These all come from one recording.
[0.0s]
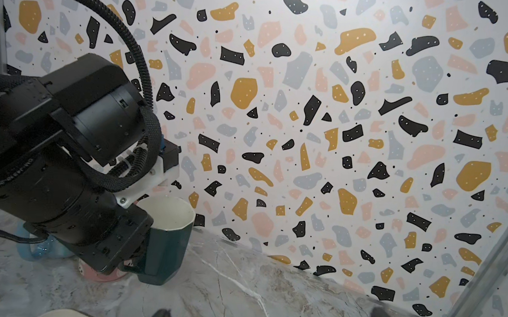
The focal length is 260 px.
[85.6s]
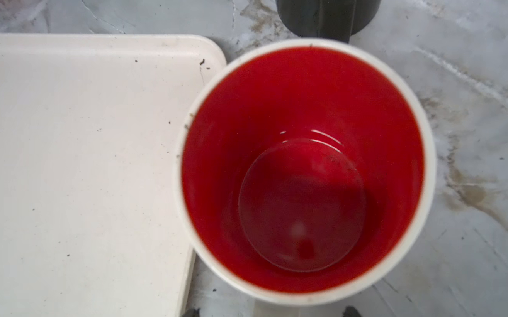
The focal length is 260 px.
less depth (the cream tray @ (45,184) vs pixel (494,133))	pixel (494,133)
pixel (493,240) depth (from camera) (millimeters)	131
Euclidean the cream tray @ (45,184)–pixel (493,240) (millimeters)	286
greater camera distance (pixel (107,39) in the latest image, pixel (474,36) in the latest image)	pixel (107,39) in the latest image
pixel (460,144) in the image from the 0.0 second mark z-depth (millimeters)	498
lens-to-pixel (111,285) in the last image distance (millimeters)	161
